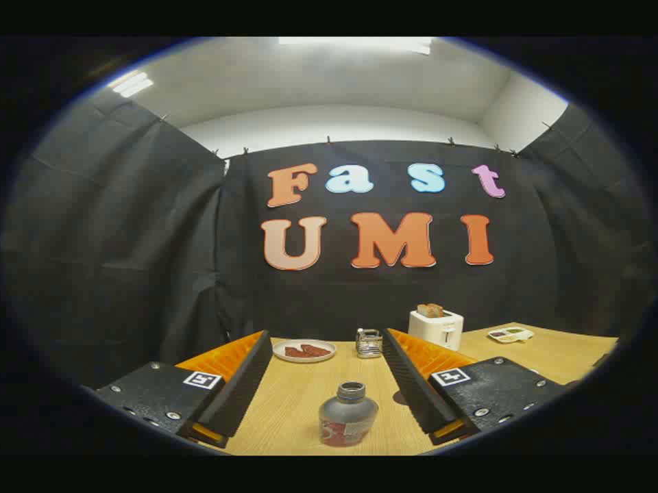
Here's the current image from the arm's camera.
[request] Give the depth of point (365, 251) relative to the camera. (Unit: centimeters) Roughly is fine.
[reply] Looks like 96 cm.
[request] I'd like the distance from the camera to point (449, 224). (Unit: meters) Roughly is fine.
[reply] Roughly 0.90 m from the viewpoint.
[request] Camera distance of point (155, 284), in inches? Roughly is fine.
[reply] It's roughly 29 in from the lens.
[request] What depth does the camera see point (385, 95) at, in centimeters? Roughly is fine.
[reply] 127 cm.
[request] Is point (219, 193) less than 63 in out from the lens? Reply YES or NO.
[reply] YES.
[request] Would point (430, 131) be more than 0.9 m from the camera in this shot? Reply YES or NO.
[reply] YES.
